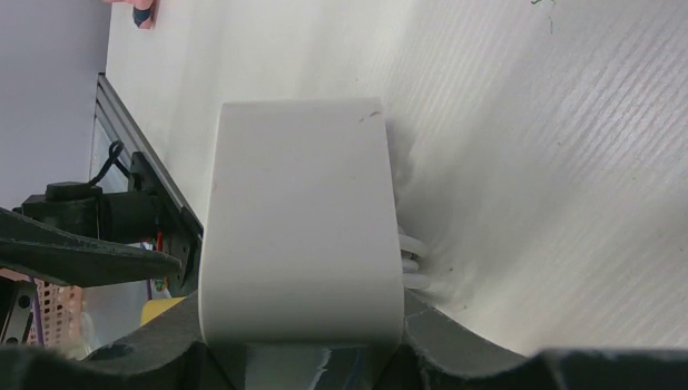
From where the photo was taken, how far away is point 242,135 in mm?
94

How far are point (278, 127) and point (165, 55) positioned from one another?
49.6cm

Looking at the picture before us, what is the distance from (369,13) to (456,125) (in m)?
0.095

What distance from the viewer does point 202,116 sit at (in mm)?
476

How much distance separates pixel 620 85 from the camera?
197 millimetres

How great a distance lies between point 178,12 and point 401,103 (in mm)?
331

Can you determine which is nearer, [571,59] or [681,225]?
[681,225]

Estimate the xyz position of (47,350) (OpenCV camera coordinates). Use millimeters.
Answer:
(-25, 13, 39)

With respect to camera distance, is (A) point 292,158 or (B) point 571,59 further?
(B) point 571,59

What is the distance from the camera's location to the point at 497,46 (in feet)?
0.771

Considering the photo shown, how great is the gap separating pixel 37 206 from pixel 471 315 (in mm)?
422

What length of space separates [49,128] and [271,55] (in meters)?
0.555

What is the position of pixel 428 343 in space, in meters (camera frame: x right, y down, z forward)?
(0.013, 0.024, 0.079)

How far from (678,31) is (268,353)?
18.7 centimetres

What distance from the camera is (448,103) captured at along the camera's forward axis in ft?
0.846

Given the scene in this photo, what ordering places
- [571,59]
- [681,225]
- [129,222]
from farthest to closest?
[129,222] → [571,59] → [681,225]

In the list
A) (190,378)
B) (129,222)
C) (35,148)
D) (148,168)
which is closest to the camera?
(190,378)

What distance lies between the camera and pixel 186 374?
6.7 centimetres

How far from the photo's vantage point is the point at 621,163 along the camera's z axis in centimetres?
19.9

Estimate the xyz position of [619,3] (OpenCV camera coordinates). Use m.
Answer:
(0.107, -0.074, 0.196)

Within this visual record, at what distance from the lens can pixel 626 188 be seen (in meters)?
0.198

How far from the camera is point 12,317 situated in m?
0.209

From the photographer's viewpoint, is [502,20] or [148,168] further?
[148,168]
